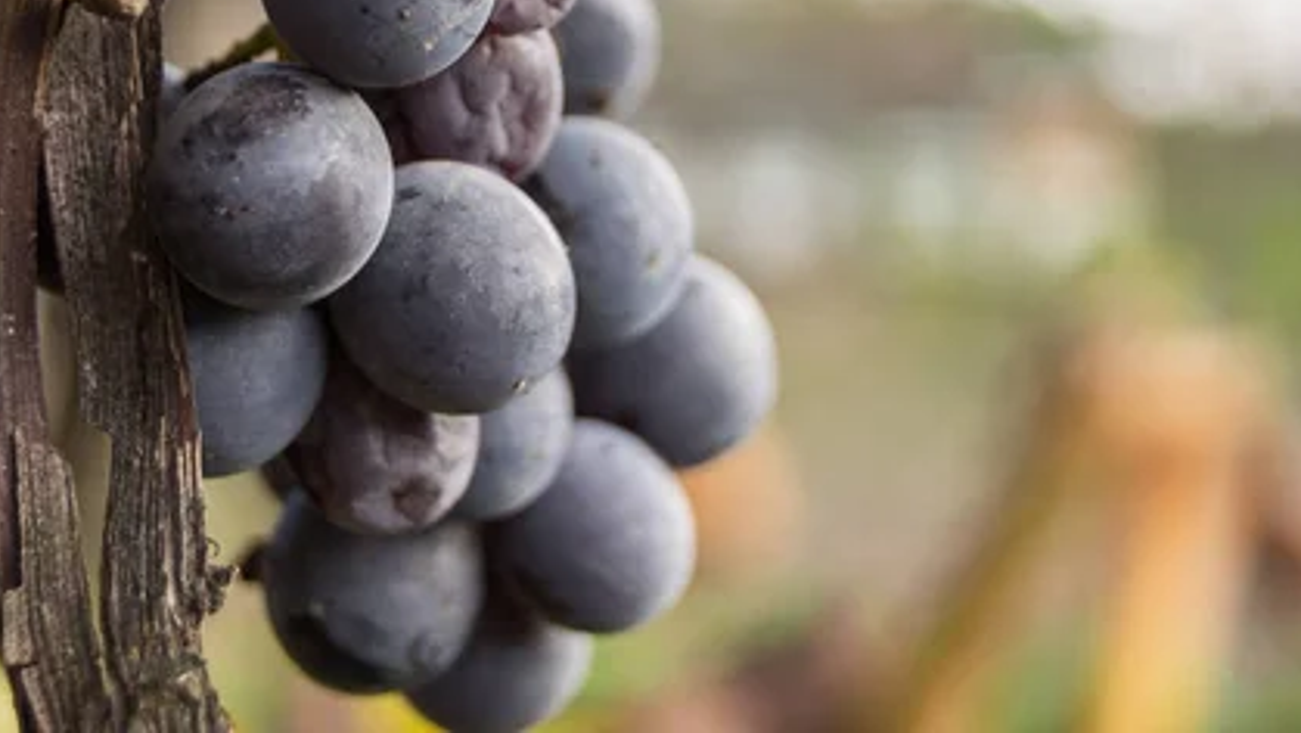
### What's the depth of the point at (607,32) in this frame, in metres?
0.222 m

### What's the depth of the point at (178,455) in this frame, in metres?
0.174 m

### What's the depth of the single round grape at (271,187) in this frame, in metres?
0.169 m

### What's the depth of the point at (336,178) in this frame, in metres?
0.174 m

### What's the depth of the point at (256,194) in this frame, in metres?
0.169 m

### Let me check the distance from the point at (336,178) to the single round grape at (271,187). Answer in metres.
0.006 m

